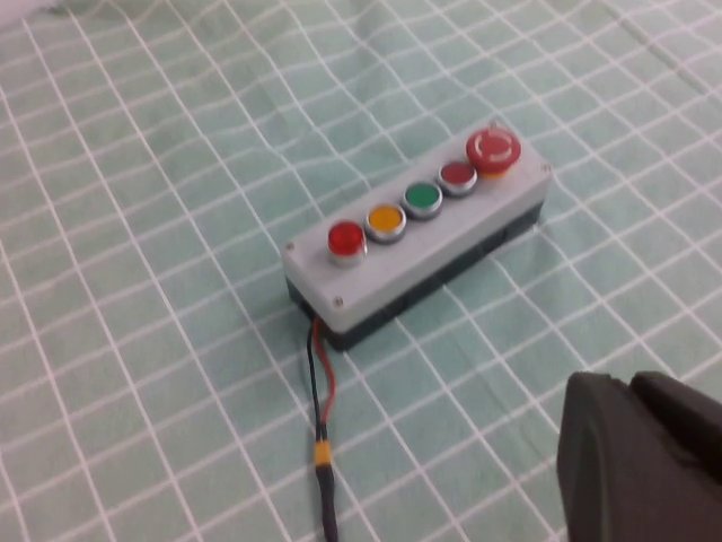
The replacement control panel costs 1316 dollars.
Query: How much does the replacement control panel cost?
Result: The replacement control panel costs 1316 dollars.
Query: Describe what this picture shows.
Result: A control box with a row of push buttons and a cable coming from one end sits on a checked surface, with a dark object at the lower right edge.
Query: Quick sanity check: the point at (407, 498) more than 30 centimeters out from the camera?
Result: yes
Query: Depth of the point at (164, 115) from the viewer (centimetres)? Just the number.
Result: 63.4
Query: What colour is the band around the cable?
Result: Orange
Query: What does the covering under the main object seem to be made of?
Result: Fabric
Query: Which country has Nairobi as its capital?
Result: Kenya
